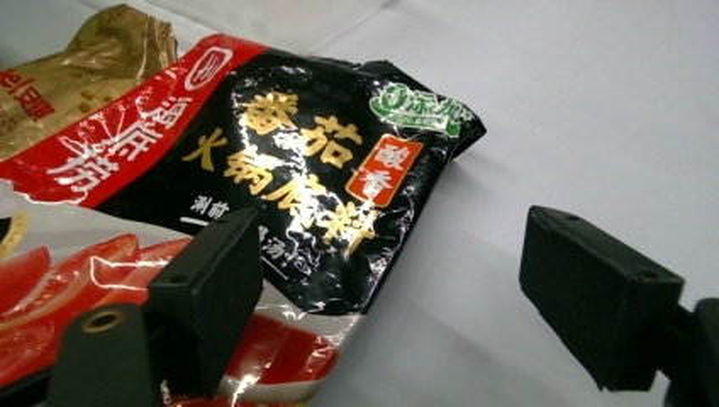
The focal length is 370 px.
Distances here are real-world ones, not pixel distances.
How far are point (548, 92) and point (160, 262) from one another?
20.9cm

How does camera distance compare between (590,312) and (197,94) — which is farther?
(197,94)

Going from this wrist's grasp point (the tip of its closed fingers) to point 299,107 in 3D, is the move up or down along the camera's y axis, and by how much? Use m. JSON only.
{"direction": "up", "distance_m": 0.044}

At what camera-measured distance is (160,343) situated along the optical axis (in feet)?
0.197

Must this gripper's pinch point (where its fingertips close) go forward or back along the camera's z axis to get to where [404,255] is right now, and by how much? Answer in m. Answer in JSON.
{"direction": "forward", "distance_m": 0.031}

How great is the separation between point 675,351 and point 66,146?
18.6 centimetres

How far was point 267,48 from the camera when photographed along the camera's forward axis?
0.169 metres

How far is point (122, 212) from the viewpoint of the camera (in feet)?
0.392

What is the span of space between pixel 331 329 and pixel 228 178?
6.1 cm

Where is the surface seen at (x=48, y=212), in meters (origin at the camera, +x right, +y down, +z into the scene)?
(-0.100, 0.003, 0.118)

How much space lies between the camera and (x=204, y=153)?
0.131m

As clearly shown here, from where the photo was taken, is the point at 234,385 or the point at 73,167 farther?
the point at 73,167

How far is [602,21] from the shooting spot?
259 millimetres

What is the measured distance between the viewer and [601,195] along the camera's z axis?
0.160 meters

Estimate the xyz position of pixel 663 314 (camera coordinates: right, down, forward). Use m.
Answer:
(0.052, 0.019, 0.062)

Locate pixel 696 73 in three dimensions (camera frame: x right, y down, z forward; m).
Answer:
(0.199, -0.077, 0.217)

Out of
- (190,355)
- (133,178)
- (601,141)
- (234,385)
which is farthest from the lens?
(601,141)

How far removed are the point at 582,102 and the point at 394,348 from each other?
0.563 ft

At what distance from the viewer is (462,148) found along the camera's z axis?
6.23 inches

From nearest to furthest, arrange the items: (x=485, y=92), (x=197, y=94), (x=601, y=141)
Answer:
(x=197, y=94), (x=601, y=141), (x=485, y=92)

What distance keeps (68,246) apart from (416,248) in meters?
0.115

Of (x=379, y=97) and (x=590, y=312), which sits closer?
(x=590, y=312)

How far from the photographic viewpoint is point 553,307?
0.083 m

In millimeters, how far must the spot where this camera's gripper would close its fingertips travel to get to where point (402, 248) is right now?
10

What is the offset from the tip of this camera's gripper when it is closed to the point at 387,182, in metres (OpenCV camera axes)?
(0.001, -0.014, 0.016)

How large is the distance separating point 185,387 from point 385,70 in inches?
5.81

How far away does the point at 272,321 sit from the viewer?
0.099 m
